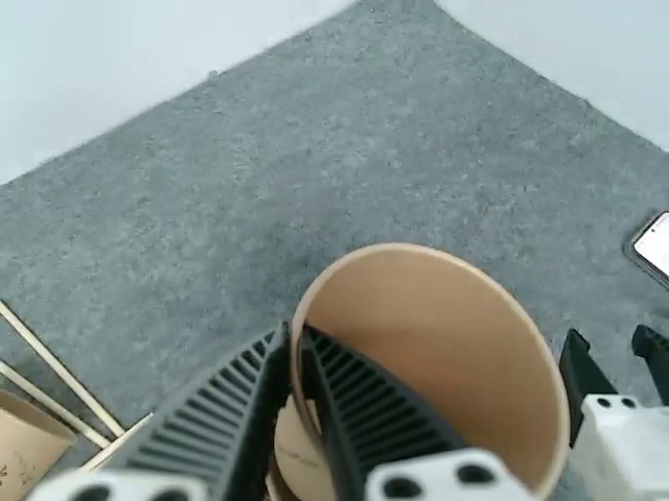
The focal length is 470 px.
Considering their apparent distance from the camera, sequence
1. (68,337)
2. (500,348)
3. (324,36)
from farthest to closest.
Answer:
(324,36)
(68,337)
(500,348)

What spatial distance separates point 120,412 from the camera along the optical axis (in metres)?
0.360

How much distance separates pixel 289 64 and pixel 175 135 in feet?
0.478

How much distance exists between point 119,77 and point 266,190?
0.593 ft

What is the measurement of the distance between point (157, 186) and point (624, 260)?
0.456 meters

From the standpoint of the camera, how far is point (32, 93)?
42.7 cm

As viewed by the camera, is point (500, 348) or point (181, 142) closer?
point (500, 348)

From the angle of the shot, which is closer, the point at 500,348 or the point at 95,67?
the point at 500,348

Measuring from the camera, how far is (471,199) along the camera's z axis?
1.547ft

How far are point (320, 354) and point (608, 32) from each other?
1.865ft

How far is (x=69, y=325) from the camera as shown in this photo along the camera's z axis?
383mm

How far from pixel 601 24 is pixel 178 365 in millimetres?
553

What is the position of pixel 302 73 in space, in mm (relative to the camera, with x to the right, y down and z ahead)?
(-22, -182, 504)

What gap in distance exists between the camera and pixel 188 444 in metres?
0.086

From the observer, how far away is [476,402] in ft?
0.536

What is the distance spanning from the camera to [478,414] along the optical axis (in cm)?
16.1

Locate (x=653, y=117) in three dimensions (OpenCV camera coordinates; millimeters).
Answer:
(369, -143, 531)

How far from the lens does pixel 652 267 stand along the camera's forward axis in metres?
0.466

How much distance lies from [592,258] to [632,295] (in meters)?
0.050

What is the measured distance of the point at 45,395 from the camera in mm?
363

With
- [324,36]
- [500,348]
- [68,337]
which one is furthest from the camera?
[324,36]

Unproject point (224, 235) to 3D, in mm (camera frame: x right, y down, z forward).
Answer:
(-89, -9, 426)

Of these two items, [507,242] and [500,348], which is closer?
[500,348]
